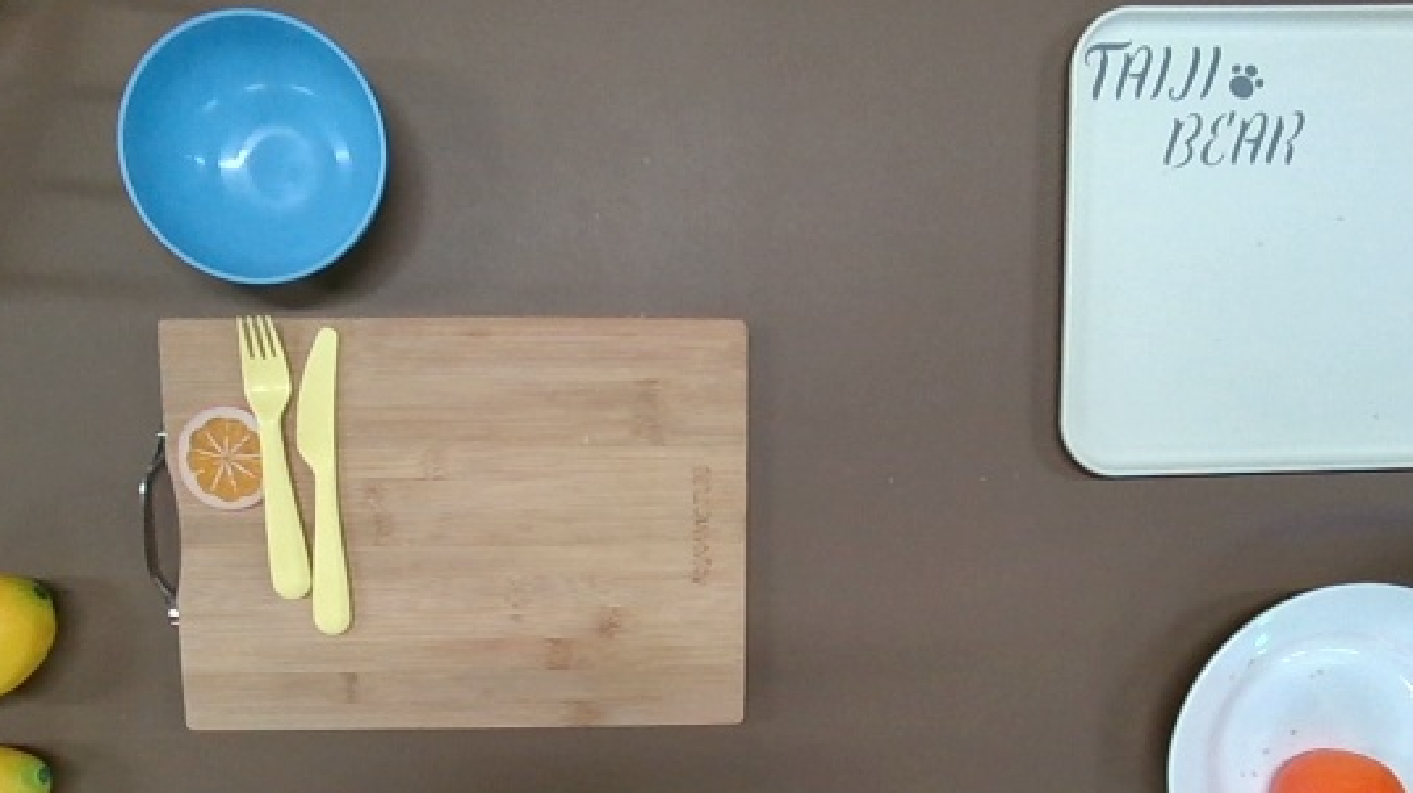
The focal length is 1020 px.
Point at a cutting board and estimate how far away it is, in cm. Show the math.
Pixel: (542, 471)
Edges: (179, 523), (744, 523)
Apparent span = 744 - 179 = 565 px
Real span ~ 32.2 cm
Distance from the camera = focal length * real span / apparent span = 1020 * 32.2 / 565 = 58.1 cm
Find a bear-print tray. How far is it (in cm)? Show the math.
Pixel: (1282, 195)
Edges: (1281, 9), (1281, 468)
Apparent span = 468 - 9 = 459 px
Real span ~ 26.4 cm
Distance from the camera = focal length * real span / apparent span = 1020 * 26.4 / 459 = 58.7 cm
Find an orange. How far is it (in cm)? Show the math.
Pixel: (221, 471)
Edges: (219, 408), (219, 508)
Apparent span = 508 - 408 = 100 px
Real span ~ 5.6 cm
Distance from the camera = focal length * real span / apparent span = 1020 * 5.6 / 100 = 57.1 cm
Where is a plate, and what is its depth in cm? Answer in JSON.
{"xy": [1340, 668], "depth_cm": 63.5}
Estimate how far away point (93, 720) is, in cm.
60.4
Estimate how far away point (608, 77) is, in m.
0.568
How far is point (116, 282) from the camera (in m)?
0.570
